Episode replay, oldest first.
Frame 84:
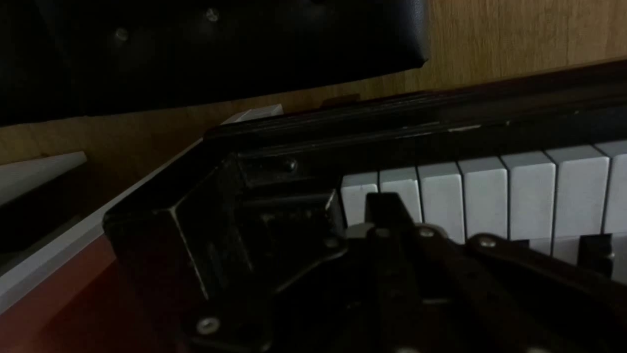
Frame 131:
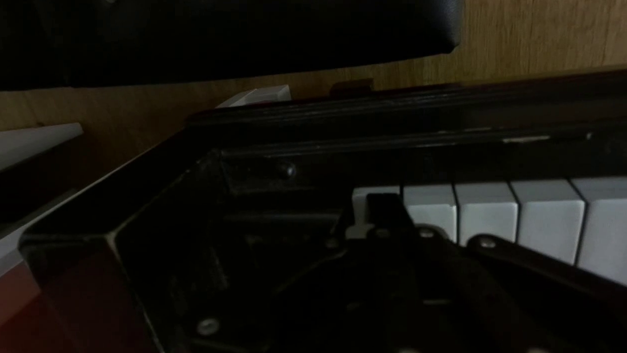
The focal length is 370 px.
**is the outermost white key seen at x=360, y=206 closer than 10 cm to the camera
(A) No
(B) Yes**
A

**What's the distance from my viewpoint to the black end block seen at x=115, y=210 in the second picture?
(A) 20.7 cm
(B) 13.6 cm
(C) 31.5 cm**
B

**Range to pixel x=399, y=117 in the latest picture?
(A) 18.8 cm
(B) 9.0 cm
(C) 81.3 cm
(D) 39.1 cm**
A

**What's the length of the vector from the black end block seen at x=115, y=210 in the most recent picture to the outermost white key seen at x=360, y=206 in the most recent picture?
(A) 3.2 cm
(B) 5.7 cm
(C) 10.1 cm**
C

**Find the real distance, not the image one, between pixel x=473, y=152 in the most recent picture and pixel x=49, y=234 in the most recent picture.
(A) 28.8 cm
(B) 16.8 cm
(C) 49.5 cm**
B

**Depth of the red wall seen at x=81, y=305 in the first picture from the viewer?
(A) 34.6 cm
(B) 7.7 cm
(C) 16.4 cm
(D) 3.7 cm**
A

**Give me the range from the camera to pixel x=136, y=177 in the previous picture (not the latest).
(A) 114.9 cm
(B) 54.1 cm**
A

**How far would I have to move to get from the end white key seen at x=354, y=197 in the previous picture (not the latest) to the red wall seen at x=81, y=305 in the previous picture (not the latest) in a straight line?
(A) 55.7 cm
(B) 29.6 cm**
B

